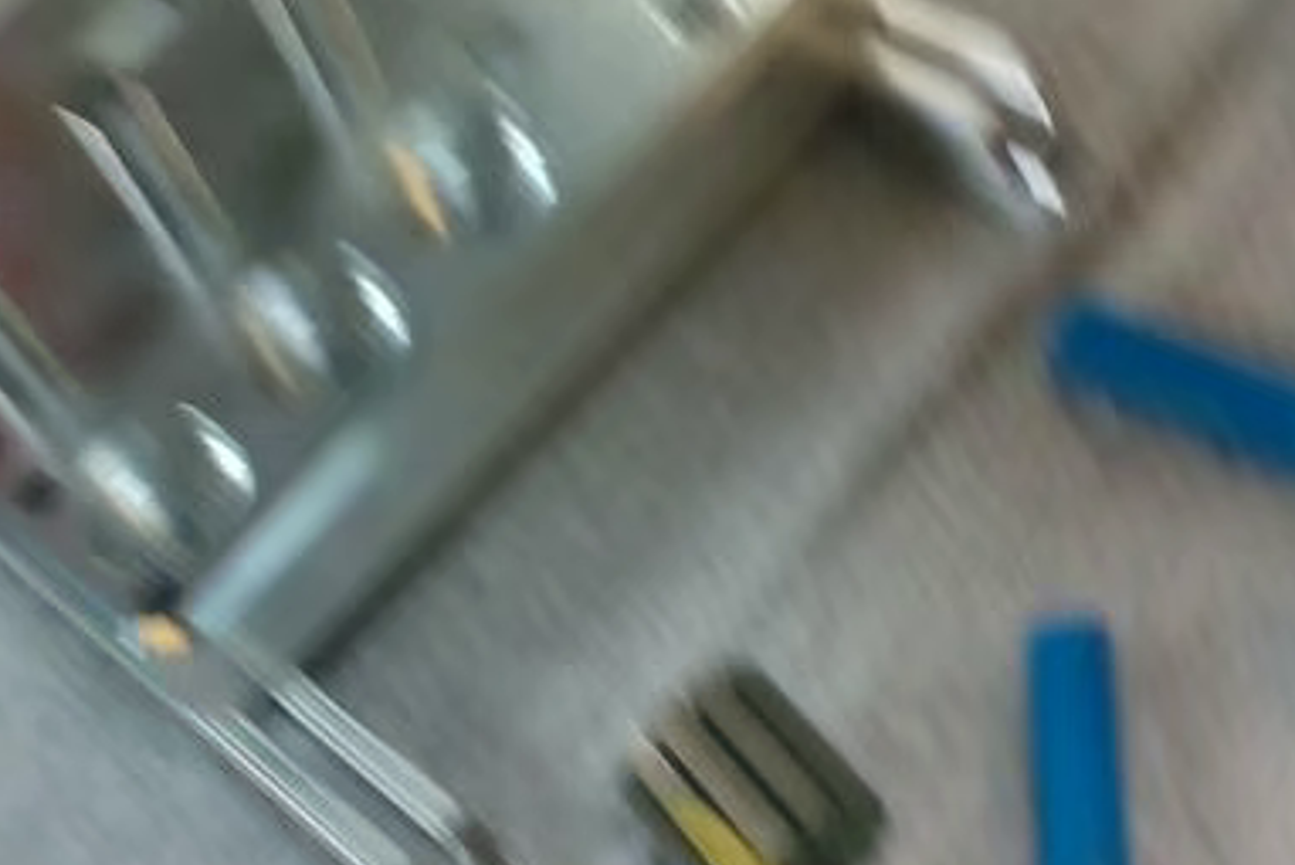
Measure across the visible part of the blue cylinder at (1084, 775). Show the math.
True size ≈ 1.6 cm
Endpoints: (1031, 779), (1119, 774)
Size in the image = √((1119 - 1031)² + (779 - 774)²) = 88 px
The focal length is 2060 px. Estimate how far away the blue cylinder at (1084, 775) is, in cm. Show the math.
Distance from the camera = focal length · true size / size in the image = 2060 · 1.6 / 88 = 37.5 cm
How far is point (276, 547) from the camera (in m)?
0.43
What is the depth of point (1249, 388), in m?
0.43
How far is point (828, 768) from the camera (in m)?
0.40
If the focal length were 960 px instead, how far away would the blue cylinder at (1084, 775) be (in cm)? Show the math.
Distance from the camera = focal length · true size / size in the image = 960 · 1.6 / 88 = 17.5 cm
